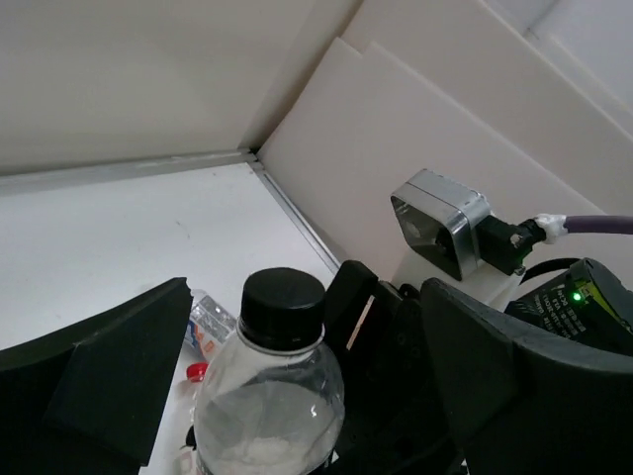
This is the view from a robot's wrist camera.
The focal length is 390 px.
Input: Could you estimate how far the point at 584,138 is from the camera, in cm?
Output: around 66.0 cm
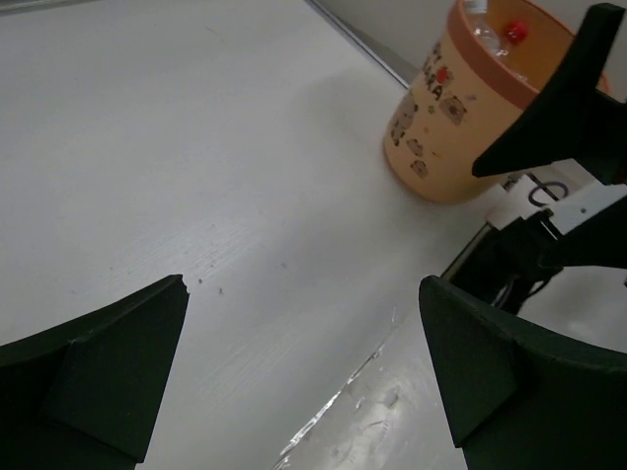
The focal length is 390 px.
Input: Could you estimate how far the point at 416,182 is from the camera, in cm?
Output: around 62.6 cm
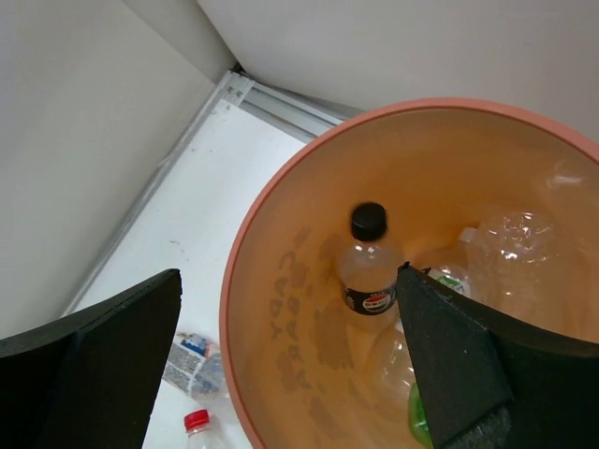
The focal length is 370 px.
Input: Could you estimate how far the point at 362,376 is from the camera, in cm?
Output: around 37.3 cm
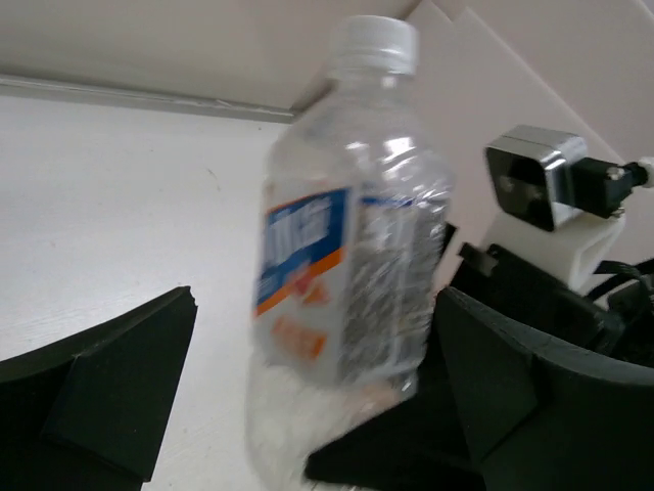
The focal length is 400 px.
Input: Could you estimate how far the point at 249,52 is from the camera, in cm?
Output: around 68.0 cm
